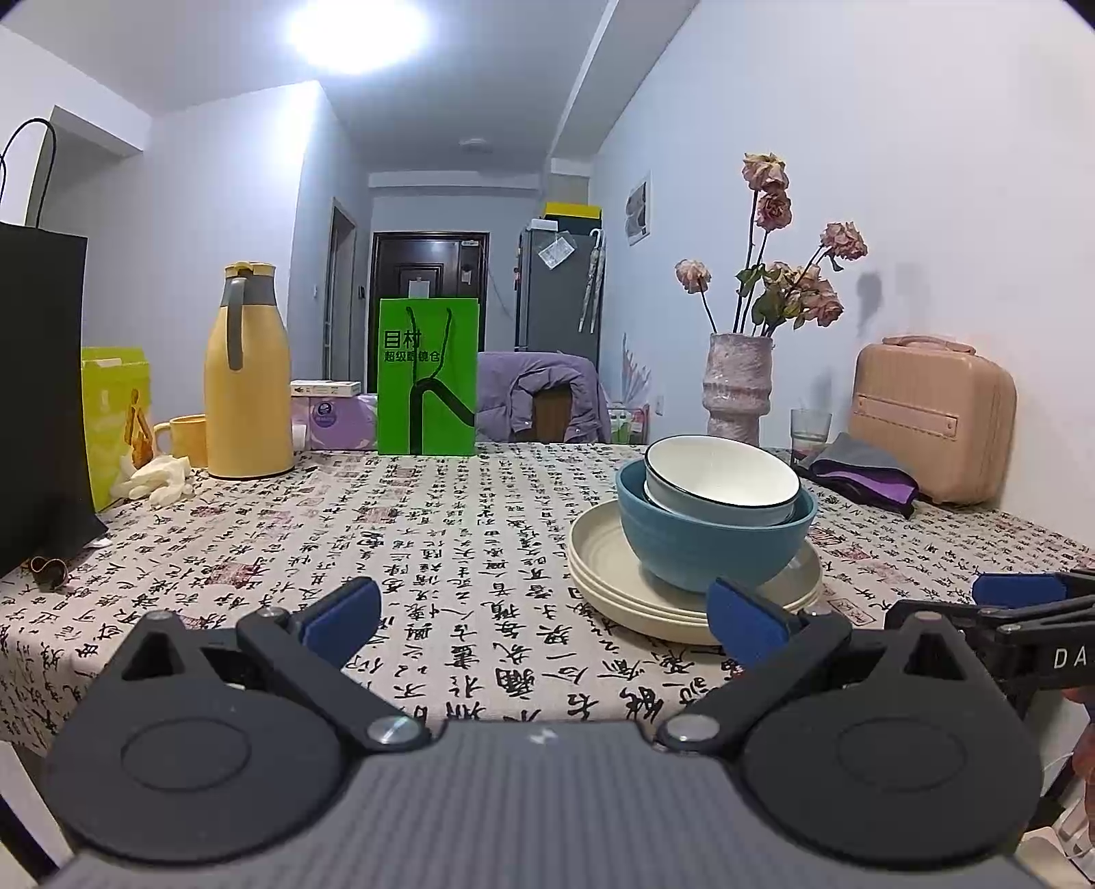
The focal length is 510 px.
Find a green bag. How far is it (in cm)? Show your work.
Location: (428, 375)
Edge pixels: (377, 375), (476, 377)
Apparent size = √((476 - 377)² + (377 - 375)²) = 99 px
Real size ≈ 17.5 cm
Depth = focal length · real size / apparent size = 510 · 17.5 / 99 = 90.2 cm
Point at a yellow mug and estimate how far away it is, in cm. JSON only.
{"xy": [182, 438], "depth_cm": 68.3}
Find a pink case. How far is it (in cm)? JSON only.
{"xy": [931, 417], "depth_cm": 63.9}
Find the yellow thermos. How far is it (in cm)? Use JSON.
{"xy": [246, 383], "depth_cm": 62.9}
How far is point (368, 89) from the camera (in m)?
2.720
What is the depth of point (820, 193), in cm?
106.9
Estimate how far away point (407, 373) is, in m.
0.856
